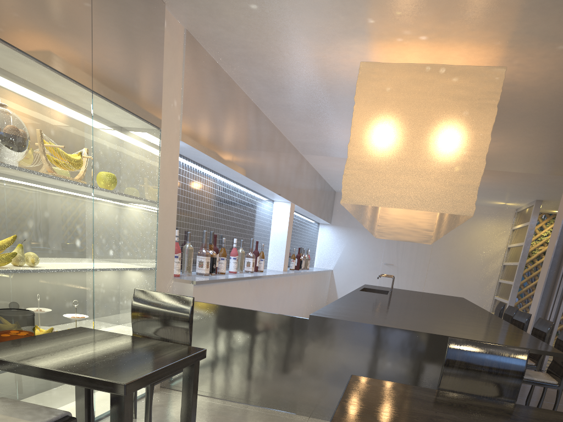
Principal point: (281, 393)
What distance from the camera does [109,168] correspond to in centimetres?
124

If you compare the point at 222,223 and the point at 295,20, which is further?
the point at 222,223

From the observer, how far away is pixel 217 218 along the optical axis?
2.33 meters

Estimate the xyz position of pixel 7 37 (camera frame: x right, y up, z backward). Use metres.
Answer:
(-0.53, 0.69, -0.88)

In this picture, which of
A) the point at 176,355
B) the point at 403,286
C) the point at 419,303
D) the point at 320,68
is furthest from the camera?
the point at 403,286

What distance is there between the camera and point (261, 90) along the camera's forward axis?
199 cm

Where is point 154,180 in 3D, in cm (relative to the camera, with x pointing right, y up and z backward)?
(-41, 69, -147)

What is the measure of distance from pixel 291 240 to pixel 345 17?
2.64 m

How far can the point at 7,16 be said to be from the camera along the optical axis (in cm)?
87

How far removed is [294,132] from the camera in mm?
2637

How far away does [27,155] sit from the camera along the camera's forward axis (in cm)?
98

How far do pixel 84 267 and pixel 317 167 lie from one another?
2942 mm

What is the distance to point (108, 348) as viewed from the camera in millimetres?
1013

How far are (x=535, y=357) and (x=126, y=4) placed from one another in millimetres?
1968

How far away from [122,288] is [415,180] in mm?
1004

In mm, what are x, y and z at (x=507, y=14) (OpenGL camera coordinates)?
(590, 990, -1182)

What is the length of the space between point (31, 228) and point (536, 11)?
1364mm

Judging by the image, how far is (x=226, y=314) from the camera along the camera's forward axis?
5.39 ft

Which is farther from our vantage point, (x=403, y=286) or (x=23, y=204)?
(x=403, y=286)

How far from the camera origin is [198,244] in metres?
2.17

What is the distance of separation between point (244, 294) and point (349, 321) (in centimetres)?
93

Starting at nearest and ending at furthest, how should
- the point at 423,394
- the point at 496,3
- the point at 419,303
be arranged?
the point at 423,394 < the point at 496,3 < the point at 419,303
